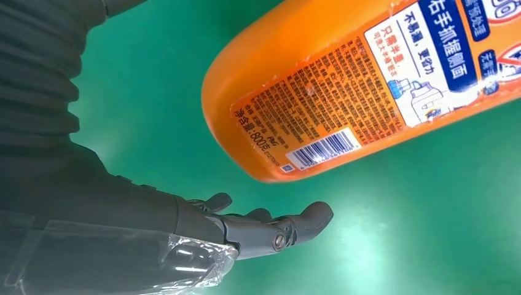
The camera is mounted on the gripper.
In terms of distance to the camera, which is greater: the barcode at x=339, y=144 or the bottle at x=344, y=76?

the barcode

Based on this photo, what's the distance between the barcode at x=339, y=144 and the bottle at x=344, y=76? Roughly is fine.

0.03 m

